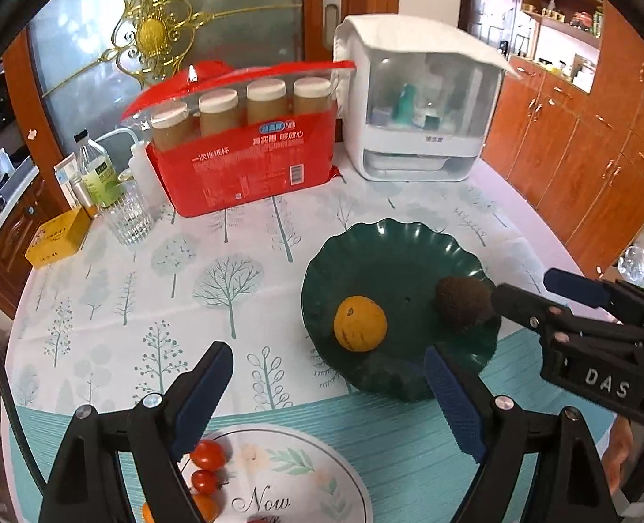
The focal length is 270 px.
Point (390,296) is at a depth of 31.4 cm.
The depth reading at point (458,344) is 26.7 cm.
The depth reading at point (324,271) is 32.2 cm.
